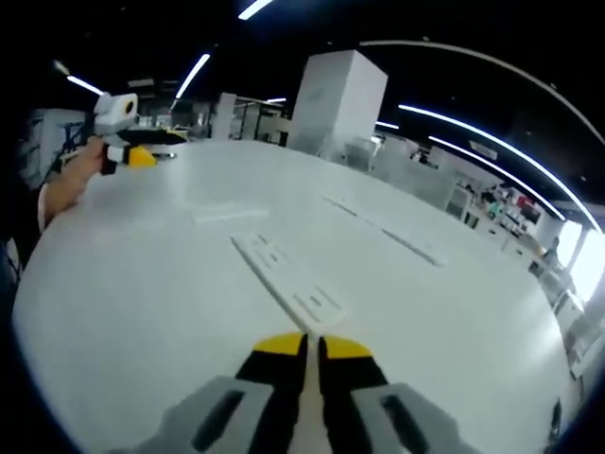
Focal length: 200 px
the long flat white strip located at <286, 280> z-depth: 0.16 m.
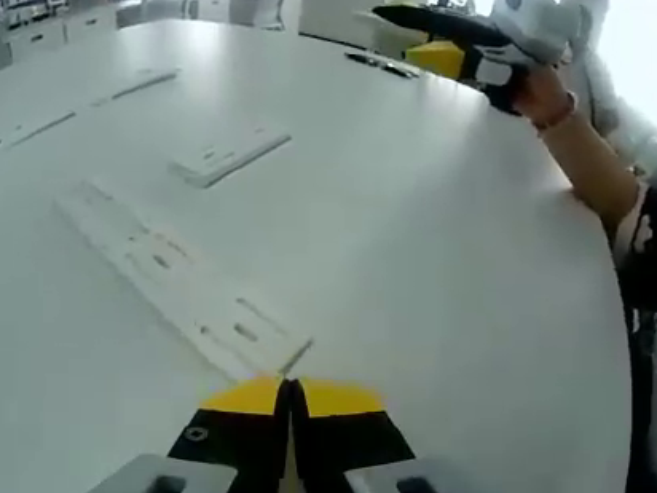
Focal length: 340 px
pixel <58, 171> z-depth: 0.20 m.
